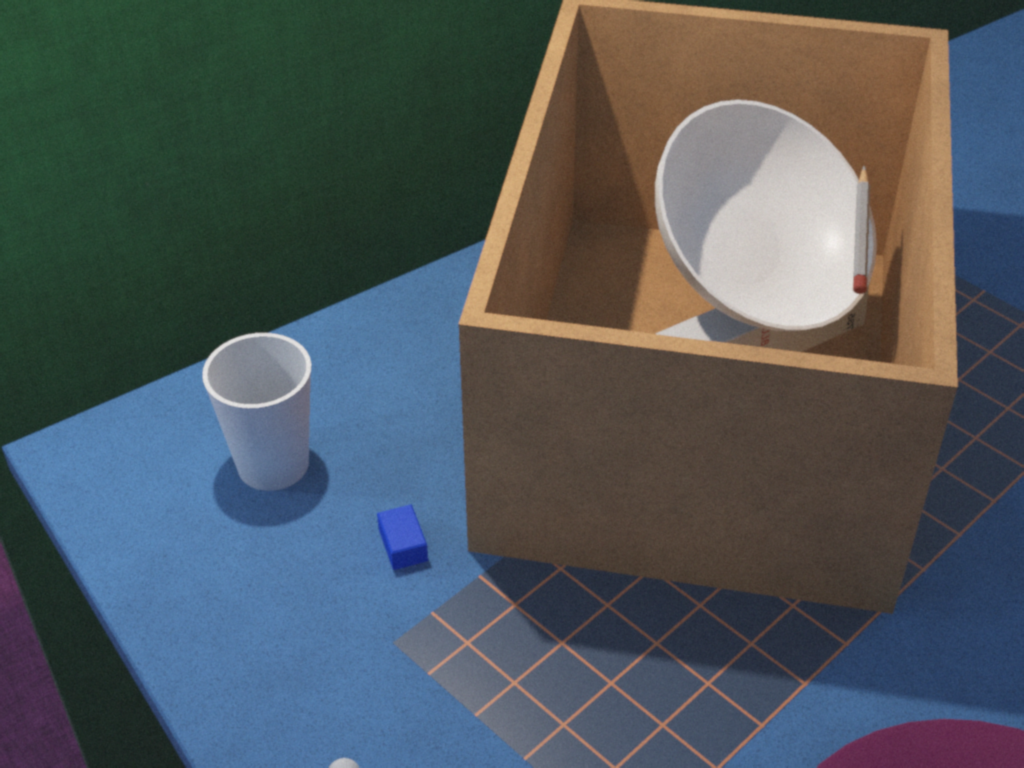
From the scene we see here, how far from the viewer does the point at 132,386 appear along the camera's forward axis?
4.514 feet

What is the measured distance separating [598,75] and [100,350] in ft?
1.637

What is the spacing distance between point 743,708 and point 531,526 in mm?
189

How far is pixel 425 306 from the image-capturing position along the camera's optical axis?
4.155ft

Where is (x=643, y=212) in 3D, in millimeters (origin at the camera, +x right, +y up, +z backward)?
(116, 151, -1323)

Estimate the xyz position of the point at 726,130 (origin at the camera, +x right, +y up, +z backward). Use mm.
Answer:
(161, 191, -1128)

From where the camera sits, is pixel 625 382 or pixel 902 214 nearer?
pixel 625 382

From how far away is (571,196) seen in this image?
1312 mm

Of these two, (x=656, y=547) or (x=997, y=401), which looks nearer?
(x=656, y=547)

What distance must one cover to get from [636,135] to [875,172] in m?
0.201

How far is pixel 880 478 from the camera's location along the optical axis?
94.6 cm

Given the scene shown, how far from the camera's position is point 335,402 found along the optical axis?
1.185 metres

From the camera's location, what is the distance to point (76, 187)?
1.214 m

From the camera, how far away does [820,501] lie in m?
0.971

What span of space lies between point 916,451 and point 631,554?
219 millimetres

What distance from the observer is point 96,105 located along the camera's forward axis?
1.180 metres
